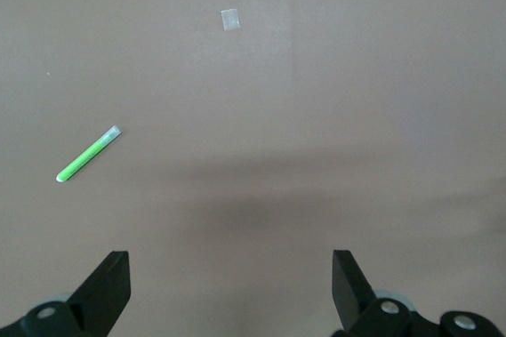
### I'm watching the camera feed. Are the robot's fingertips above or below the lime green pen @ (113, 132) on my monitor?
Below

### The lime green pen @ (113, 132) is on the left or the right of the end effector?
Left

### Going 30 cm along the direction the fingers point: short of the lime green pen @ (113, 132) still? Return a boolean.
True

